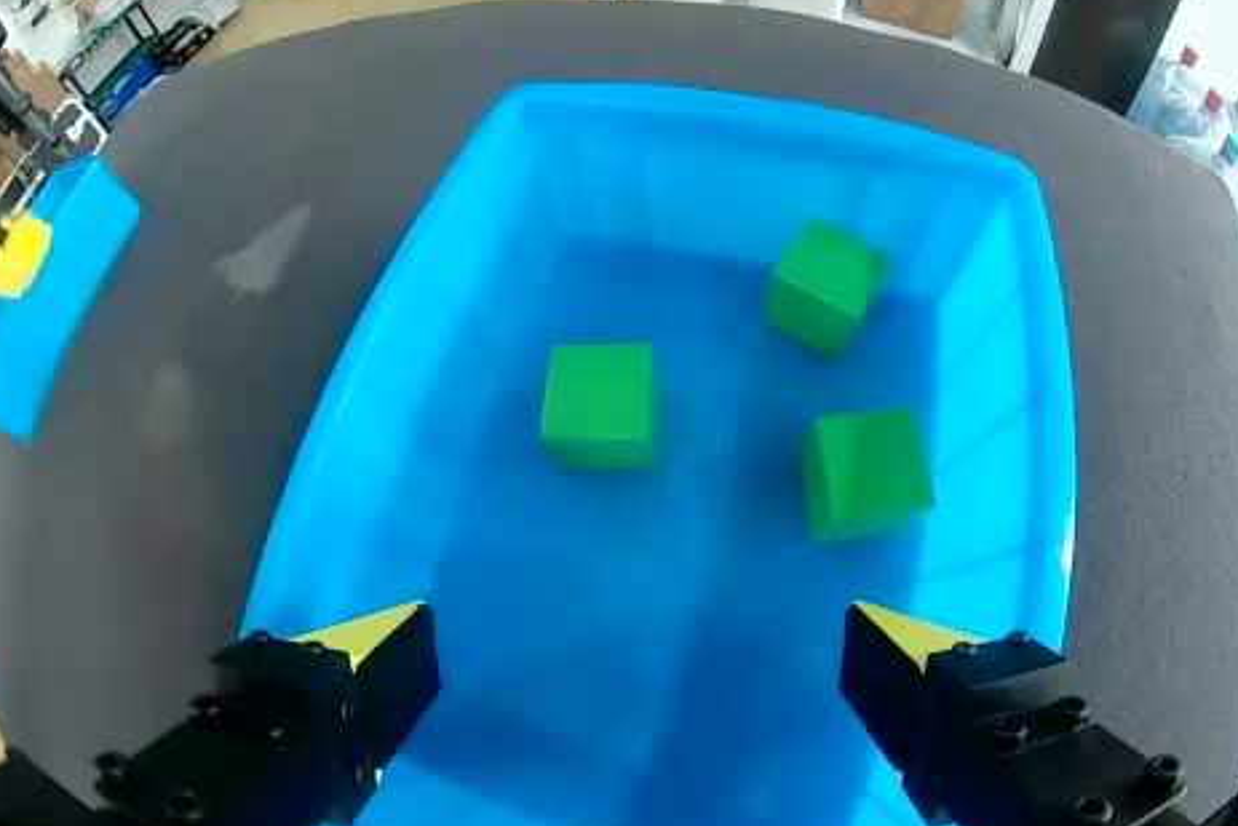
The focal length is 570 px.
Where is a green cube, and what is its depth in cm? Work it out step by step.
Location: (602, 394)
Opposite edges: (544, 407), (656, 407)
Size in the image = 656 - 544 = 112 px
True size ≈ 3.1 cm
Distance from the camera = focal length × true size / size in the image = 570 × 3.1 / 112 = 15.8 cm
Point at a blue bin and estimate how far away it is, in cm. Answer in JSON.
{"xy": [637, 808], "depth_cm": 13.8}
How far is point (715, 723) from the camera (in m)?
0.147
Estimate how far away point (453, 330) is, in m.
0.164
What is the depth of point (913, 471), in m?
0.136
